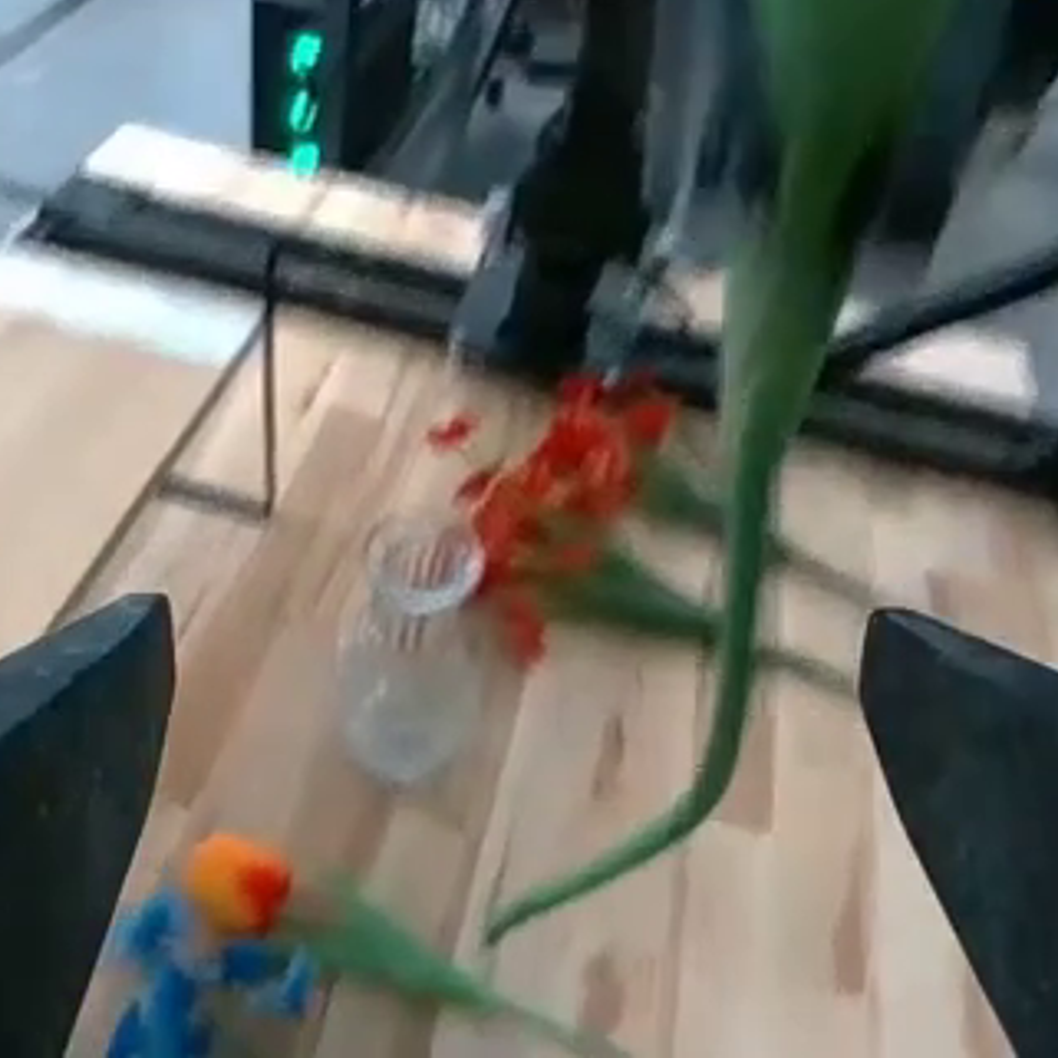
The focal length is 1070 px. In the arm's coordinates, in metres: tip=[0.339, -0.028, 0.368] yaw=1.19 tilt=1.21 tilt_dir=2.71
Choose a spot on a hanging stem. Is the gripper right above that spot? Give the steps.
Hanging stem: at (779, 367)
Spot straight below the gripper: (537, 660)
Offset right in the picture: about 0.011 m
Offset up in the picture: about -0.005 m, after correcting for the viewing angle (in raw pixels, the point is above the landing spot)
Picture right, in the arm's axes = (cos(yaw), sin(yaw)) = (cos(1.19), sin(1.19)) = (0.372, 0.928)
Picture up, in the arm's axes = (-sin(yaw), cos(yaw)) = (-0.928, 0.372)
Move = offset right * picture right + offset up * picture up = 0.011 * (0.372, 0.928) + (-0.005) * (-0.928, 0.372) = (0.009, 0.008) m
Target = tip + move = (0.339, -0.028) + (0.009, 0.008) = (0.348, -0.020) m
Length of the move = sqrt(0.009^2 + 0.008^2) = 0.012 m
Lined up (within 0.02 m)? 0.012 < 0.02, so yes
